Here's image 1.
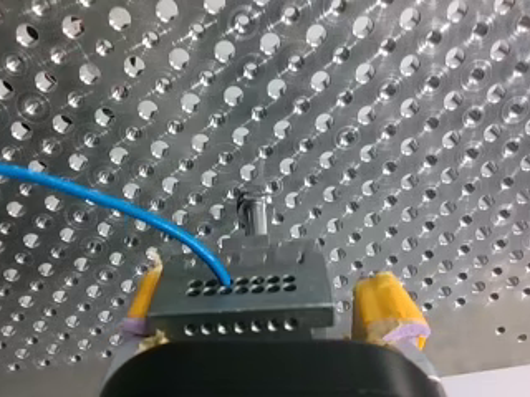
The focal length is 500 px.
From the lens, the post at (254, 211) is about 25 cm away.
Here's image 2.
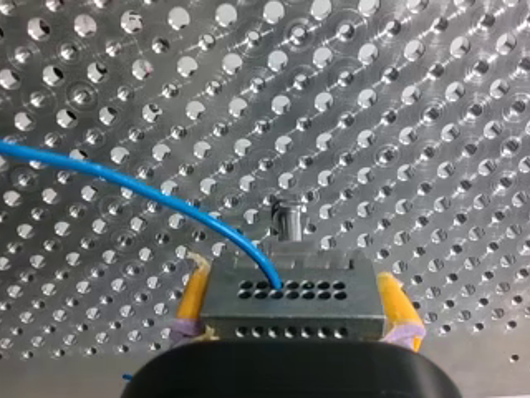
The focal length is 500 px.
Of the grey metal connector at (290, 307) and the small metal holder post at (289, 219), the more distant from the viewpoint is the small metal holder post.
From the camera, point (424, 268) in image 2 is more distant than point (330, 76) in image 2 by 5 cm.
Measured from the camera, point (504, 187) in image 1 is 26 cm away.
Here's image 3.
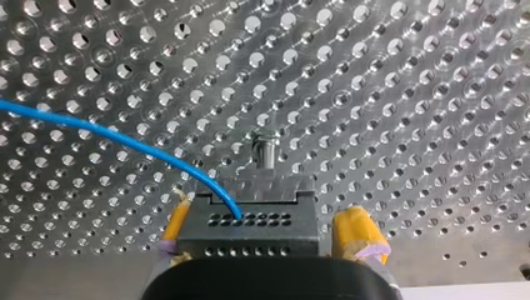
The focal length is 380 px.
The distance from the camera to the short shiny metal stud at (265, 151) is 24 cm.
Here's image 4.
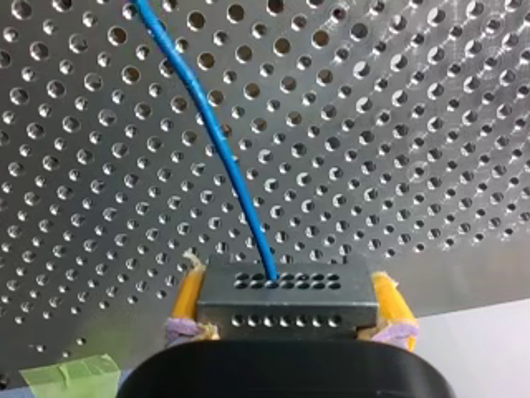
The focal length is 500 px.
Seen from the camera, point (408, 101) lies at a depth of 28 cm.
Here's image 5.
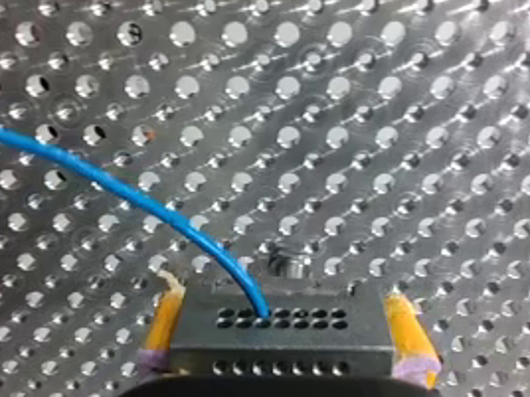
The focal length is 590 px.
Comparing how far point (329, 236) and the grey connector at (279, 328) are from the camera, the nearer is the grey connector at (279, 328).
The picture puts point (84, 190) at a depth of 26 cm.
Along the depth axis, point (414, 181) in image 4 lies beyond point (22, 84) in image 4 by 4 cm.
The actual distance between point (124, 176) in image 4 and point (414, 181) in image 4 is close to 18 cm.
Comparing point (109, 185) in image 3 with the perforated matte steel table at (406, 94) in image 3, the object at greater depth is point (109, 185) in image 3.
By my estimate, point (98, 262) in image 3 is 32 cm from the camera.
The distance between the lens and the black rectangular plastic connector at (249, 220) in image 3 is 12 cm.
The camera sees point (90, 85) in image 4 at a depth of 27 cm.
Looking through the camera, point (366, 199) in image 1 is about 26 cm away.
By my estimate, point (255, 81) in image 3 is 23 cm from the camera.
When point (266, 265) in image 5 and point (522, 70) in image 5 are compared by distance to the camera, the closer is point (522, 70) in image 5.
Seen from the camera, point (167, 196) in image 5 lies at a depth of 26 cm.
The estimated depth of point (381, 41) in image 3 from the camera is 21 cm.
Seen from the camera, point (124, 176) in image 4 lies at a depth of 30 cm.
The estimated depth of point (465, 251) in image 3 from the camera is 31 cm.
